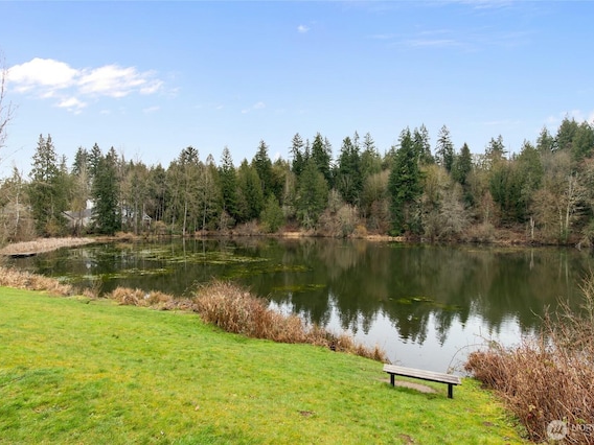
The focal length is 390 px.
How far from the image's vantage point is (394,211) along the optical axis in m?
58.3

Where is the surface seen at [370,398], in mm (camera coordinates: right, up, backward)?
(1278, -3047, -6683)

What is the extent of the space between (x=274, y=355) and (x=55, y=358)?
172 inches

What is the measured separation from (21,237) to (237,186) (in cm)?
3210

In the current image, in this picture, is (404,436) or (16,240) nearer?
(404,436)

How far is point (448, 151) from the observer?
2888 inches

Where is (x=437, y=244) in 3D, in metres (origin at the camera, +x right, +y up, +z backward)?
(18.32, -2.93, -50.03)

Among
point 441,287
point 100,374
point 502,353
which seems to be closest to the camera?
point 100,374

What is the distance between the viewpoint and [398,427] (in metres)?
5.50

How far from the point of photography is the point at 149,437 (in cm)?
447

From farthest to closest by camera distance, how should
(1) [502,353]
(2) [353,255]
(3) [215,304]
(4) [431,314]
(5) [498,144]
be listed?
1. (5) [498,144]
2. (2) [353,255]
3. (4) [431,314]
4. (3) [215,304]
5. (1) [502,353]

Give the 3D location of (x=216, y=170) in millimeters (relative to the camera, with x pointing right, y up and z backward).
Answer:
(-13770, 8939, -67572)

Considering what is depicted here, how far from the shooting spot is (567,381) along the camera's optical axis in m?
5.15

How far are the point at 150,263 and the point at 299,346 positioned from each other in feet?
74.7

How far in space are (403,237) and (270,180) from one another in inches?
1041

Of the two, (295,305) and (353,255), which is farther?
(353,255)

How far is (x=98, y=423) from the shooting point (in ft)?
15.2

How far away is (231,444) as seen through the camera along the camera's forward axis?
4470 millimetres

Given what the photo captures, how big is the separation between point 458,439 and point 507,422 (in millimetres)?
1326

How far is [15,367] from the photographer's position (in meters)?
5.91

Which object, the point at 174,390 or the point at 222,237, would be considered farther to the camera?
the point at 222,237

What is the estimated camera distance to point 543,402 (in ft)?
17.8

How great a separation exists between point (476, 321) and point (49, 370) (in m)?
15.3
